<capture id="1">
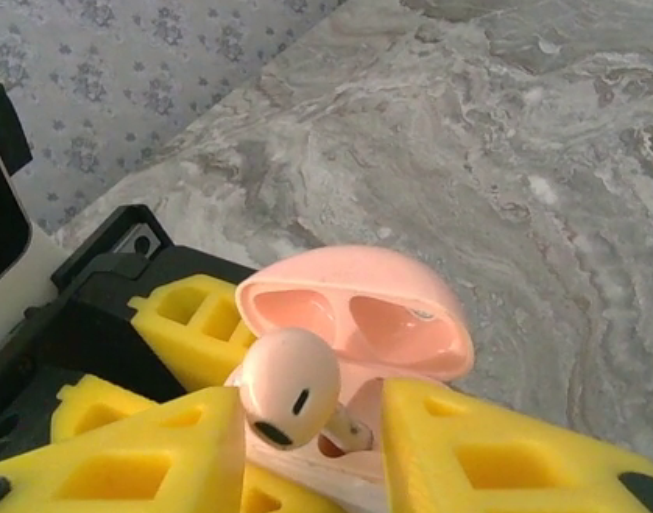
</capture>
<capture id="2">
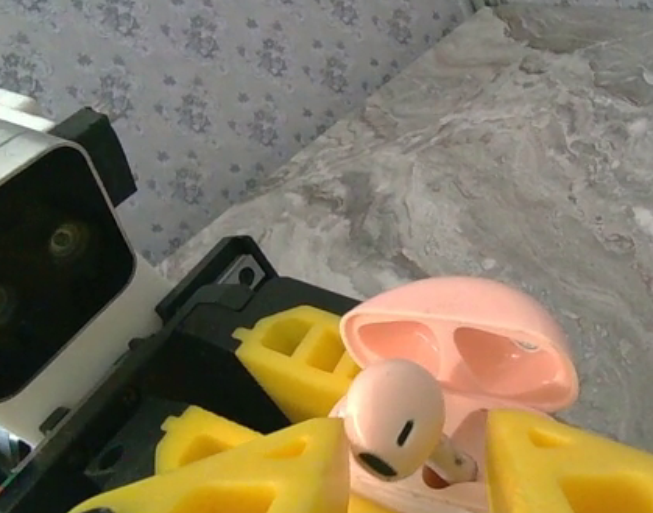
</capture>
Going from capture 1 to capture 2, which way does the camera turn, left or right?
left
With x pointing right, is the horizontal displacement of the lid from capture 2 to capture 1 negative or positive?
negative
